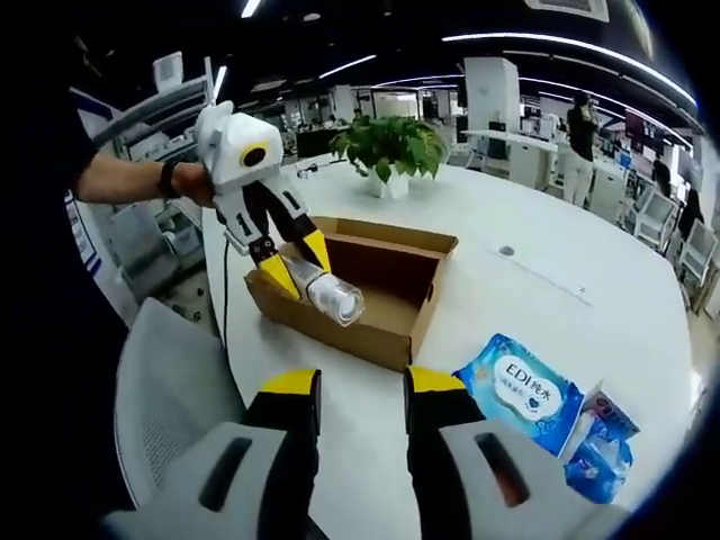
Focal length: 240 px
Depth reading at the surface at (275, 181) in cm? Around 22.6 centimeters.
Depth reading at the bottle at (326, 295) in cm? Around 18.6 centimeters.
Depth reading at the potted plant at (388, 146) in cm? Around 64.2 centimeters.
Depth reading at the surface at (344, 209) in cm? Around 76.3 centimeters.
